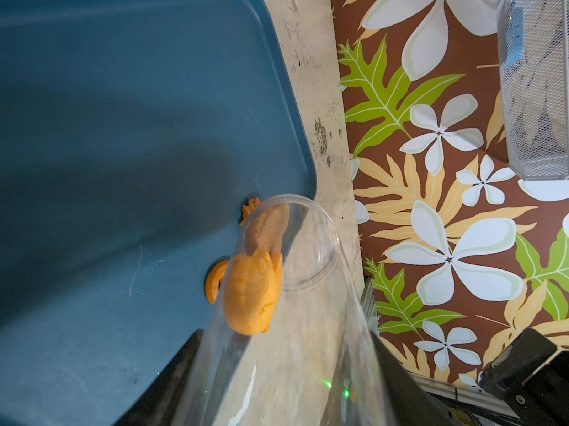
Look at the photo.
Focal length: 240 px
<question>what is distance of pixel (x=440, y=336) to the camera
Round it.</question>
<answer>0.63 m.</answer>
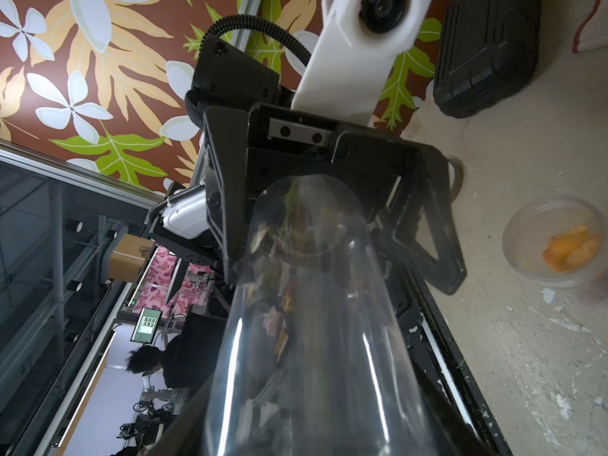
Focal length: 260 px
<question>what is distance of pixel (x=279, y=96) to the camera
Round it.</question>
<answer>0.21 m.</answer>
